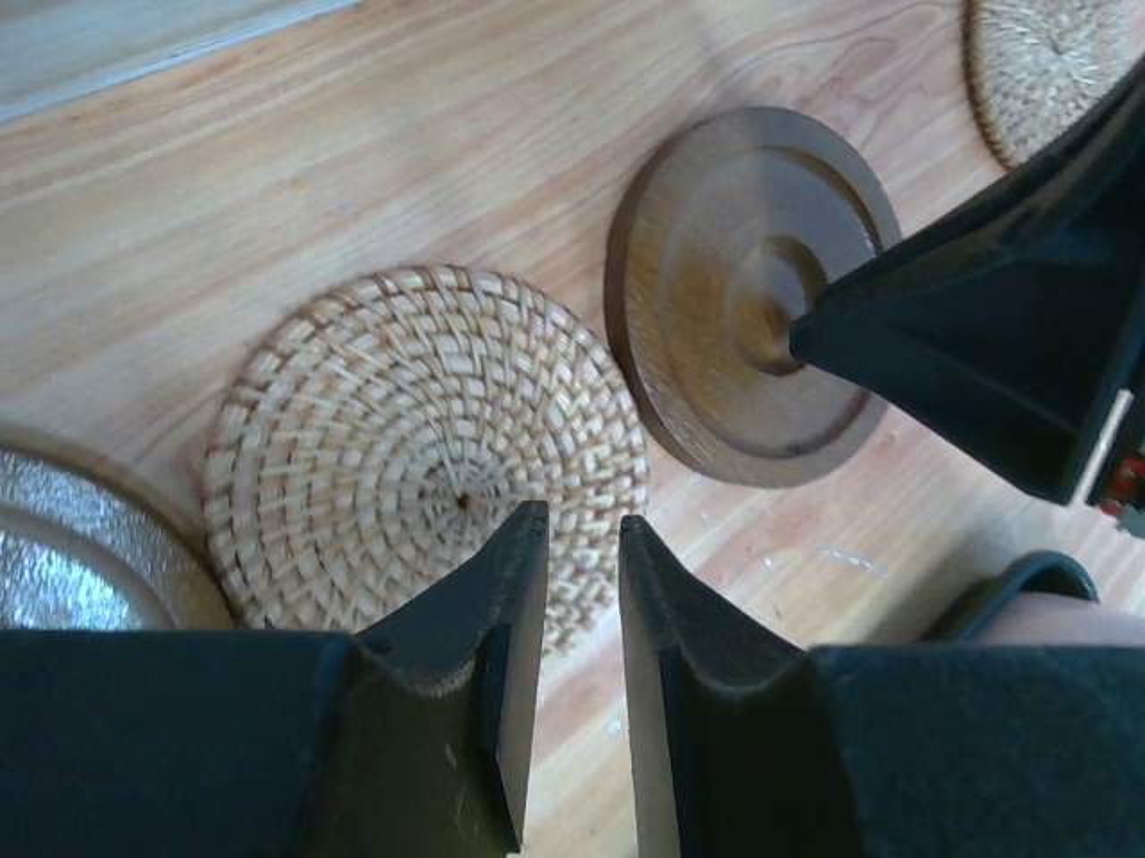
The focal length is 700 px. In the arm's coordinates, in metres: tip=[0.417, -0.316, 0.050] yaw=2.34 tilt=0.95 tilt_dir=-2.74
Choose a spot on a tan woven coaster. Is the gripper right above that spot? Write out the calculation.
Tan woven coaster: at (426, 447)
Where the gripper would land: (522, 505)
Error right in the image ≈ -0.026 m
Error up in the image ≈ 0.014 m
Image right, in the arm's axes = (cos(yaw), sin(yaw)) = (cos(2.34), sin(2.34)) = (-0.696, 0.718)
Image up, in the arm's axes = (-sin(yaw), cos(yaw)) = (-0.718, -0.696)
Move = error right · image right + error up · image up = -0.026 · (-0.696, 0.718) + 0.014 · (-0.718, -0.696) = (0.008, -0.028) m
New position = tip + move = (0.417, -0.316) + (0.008, -0.028) = (0.425, -0.344) m
Distance to move = √(0.008² + (-0.028)²) = 0.029 m
Lined up (within 0.02 m)? 0.029 ≥ 0.02, so no
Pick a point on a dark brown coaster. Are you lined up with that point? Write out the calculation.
Dark brown coaster: at (752, 295)
Where the gripper would land: (522, 505)
Error right in the image ≈ 0.067 m
Error up in the image ≈ 0.059 m
Image right, in the arm's axes = (cos(yaw), sin(yaw)) = (cos(2.34), sin(2.34)) = (-0.696, 0.718)
Image up, in the arm's axes = (-sin(yaw), cos(yaw)) = (-0.718, -0.696)
Move = error right · image right + error up · image up = 0.067 · (-0.696, 0.718) + 0.059 · (-0.718, -0.696) = (-0.089, 0.007) m
New position = tip + move = (0.417, -0.316) + (-0.089, 0.007) = (0.328, -0.309) m
Distance to move = √((-0.089)² + 0.007²) = 0.089 m
Lined up (within 0.02 m)? 0.089 ≥ 0.02, so no
